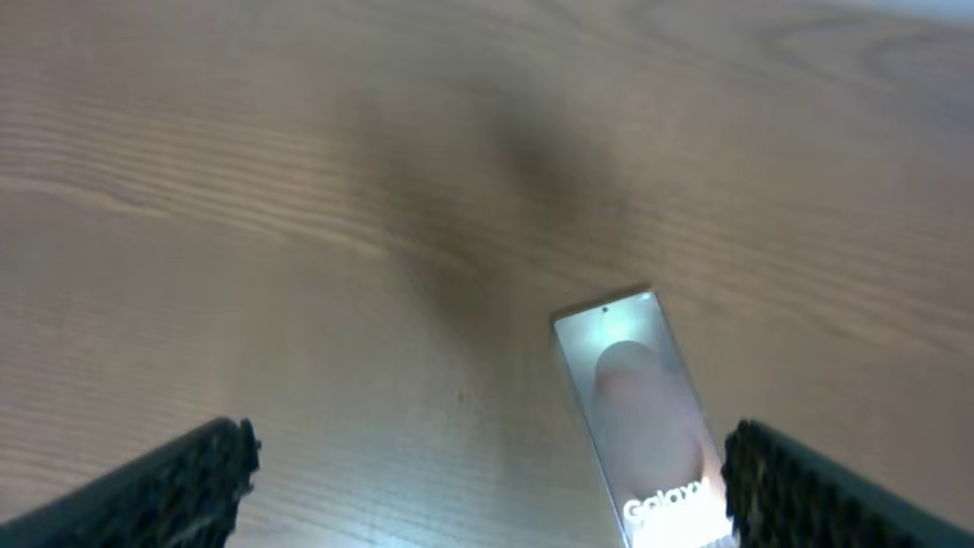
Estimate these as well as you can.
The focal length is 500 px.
how far forward along the gripper's axis is the phone near column 658, row 455 relative to the finger tips Answer: Estimated 16 centimeters.
In the gripper's frame of reference, is the phone near column 658, row 455 up or down from the jaws' axis, and how much? Answer: Around 17 centimeters down, I think.
Need to know: does aligning with the phone near column 658, row 455 require a leftward move of the jaws? True or false? Answer: false
